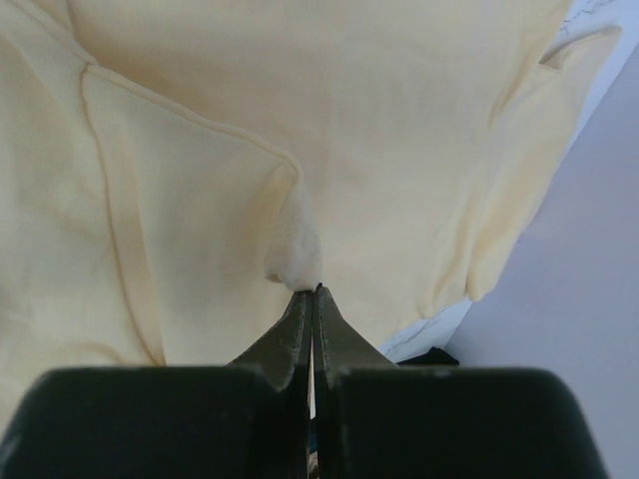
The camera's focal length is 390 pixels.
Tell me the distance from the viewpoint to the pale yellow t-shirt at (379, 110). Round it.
19 cm
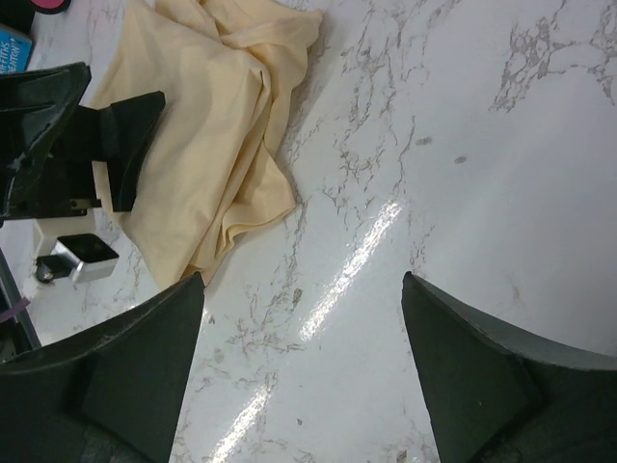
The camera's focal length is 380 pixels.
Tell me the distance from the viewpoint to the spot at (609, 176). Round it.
19 cm
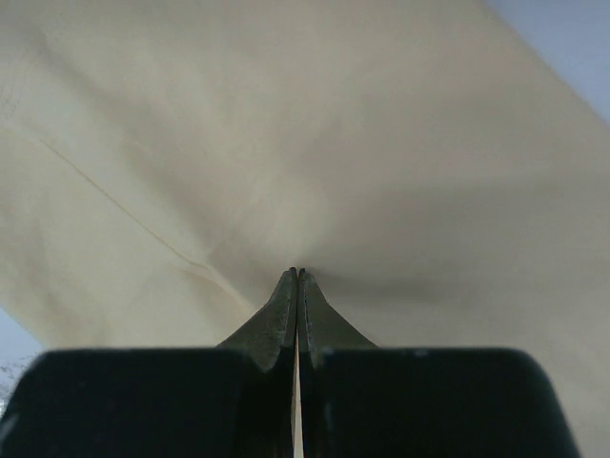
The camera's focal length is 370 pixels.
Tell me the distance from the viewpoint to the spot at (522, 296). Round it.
15 cm
